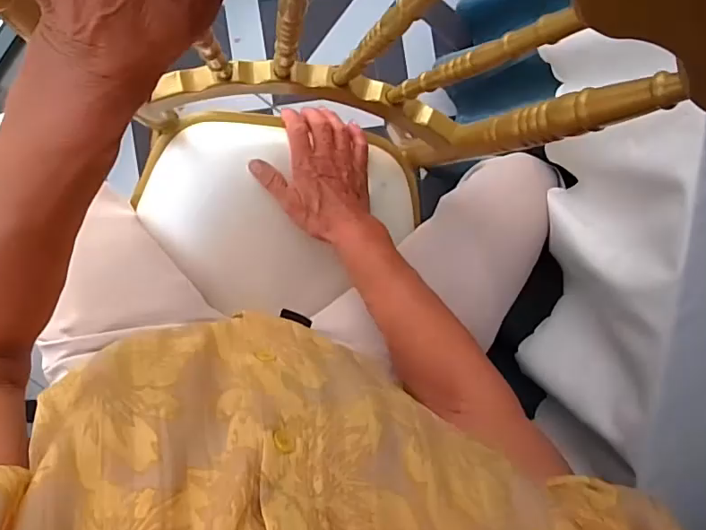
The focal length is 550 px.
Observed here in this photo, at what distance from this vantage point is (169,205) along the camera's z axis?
59.6 cm

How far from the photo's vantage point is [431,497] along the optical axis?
266 mm

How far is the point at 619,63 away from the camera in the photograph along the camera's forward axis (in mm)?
604

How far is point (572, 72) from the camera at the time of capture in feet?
2.077

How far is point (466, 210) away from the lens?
672mm

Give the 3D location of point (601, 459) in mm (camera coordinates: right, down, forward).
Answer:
(312, 244, 599)

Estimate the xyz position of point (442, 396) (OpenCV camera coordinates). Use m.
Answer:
(0.082, 0.117, 0.475)

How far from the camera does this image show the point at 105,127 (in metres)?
0.202

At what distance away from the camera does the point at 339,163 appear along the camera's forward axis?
59.2 centimetres

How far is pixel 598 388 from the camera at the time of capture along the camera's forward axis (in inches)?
21.84

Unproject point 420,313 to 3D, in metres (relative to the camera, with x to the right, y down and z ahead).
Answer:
(0.063, 0.045, 0.506)

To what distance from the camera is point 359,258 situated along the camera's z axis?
546mm

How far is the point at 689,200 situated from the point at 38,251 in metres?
0.480

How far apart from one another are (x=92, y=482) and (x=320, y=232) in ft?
1.250
